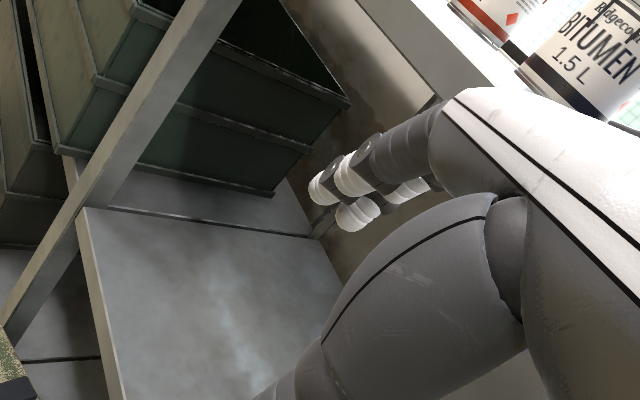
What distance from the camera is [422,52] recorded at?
349 mm

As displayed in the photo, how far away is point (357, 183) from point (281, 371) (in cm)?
59.3

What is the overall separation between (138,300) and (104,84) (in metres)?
0.28

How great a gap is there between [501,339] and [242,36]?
1.16 m

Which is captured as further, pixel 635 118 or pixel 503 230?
pixel 635 118

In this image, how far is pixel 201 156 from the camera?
0.85m

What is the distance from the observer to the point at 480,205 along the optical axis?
0.283 feet

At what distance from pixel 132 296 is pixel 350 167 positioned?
544 millimetres

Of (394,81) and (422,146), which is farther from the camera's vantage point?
(394,81)

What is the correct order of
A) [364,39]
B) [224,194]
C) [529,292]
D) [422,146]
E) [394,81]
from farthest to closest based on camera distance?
[364,39] > [394,81] > [224,194] > [422,146] > [529,292]

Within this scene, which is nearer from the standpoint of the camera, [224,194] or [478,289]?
[478,289]

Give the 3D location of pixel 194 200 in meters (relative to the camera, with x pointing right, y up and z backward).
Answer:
(-0.211, -0.001, -0.860)

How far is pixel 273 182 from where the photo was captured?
3.233ft

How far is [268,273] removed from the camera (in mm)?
851

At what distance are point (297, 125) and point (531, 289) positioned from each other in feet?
2.74

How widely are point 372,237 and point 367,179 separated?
0.96m

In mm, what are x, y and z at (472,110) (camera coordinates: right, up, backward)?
(35, 20, -116)

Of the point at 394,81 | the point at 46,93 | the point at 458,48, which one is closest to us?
the point at 458,48

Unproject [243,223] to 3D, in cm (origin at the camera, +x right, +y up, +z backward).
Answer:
(-13.5, -4.2, -90.4)

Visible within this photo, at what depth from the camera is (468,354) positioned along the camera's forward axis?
0.277 feet

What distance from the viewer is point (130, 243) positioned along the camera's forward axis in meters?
0.70

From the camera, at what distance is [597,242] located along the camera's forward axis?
0.07 meters

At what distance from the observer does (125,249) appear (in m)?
0.69
